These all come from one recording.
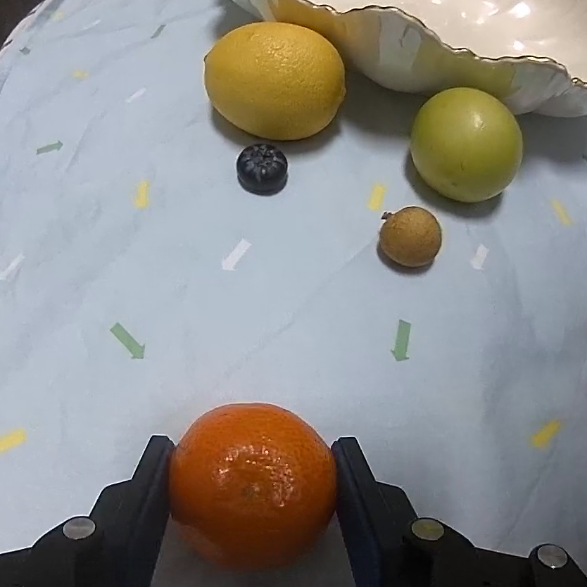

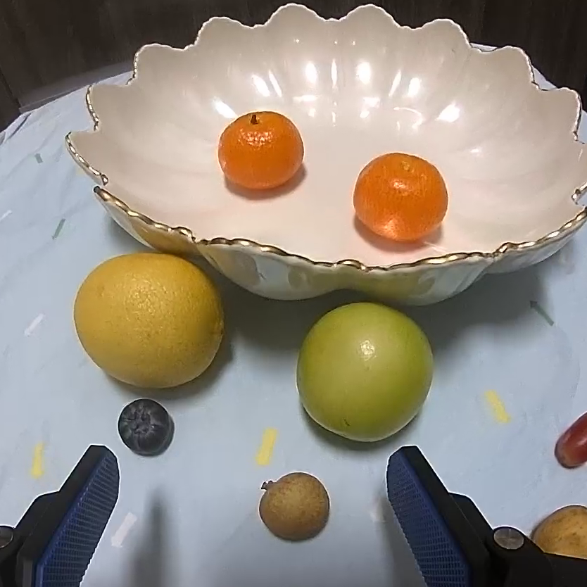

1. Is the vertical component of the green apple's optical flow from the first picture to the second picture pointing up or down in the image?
down
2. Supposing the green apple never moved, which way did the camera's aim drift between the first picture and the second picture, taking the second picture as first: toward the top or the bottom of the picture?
the bottom
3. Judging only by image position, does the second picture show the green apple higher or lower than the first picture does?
lower
